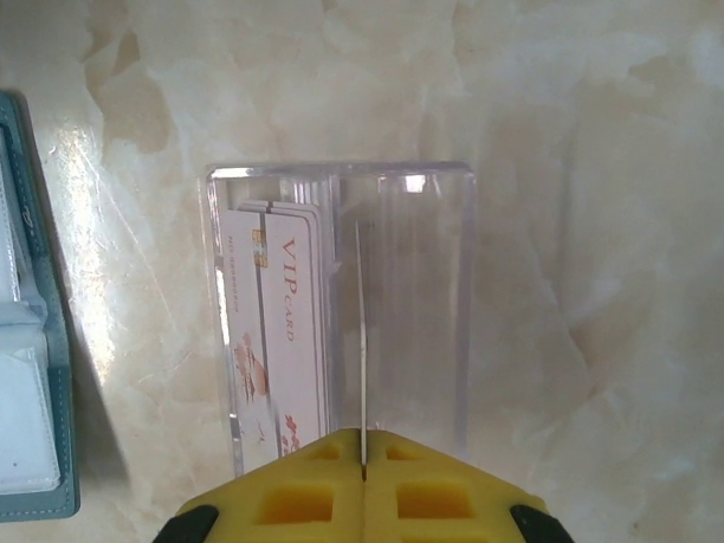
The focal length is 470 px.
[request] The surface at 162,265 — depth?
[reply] 6.9 inches.
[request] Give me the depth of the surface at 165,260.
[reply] 6.8 inches.
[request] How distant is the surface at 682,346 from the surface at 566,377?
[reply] 1.9 inches.
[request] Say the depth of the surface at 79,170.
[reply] 6.6 inches.
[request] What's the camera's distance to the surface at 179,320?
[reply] 7.0 inches.
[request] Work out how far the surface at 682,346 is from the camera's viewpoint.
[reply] 7.1 inches.
